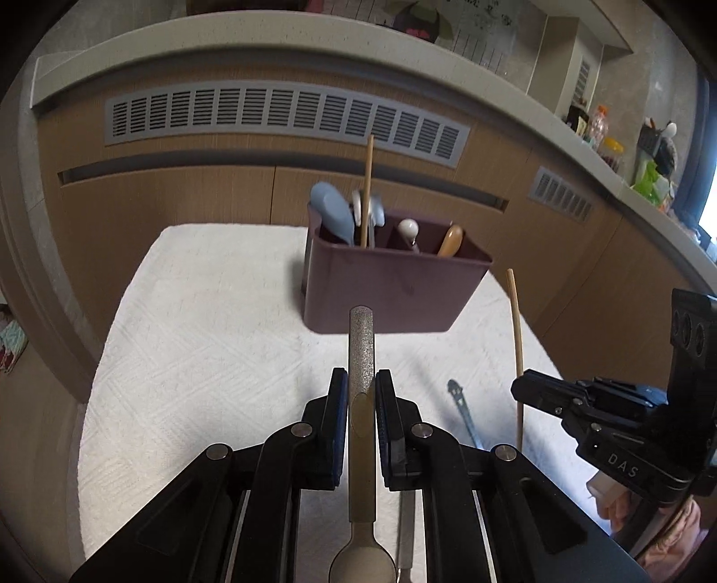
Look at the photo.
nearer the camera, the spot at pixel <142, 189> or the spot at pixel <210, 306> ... spot at pixel <210, 306>
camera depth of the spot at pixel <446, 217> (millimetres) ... 479
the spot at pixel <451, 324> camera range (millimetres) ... 319
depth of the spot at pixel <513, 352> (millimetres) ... 324
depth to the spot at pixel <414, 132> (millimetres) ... 360
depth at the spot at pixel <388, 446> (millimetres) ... 73
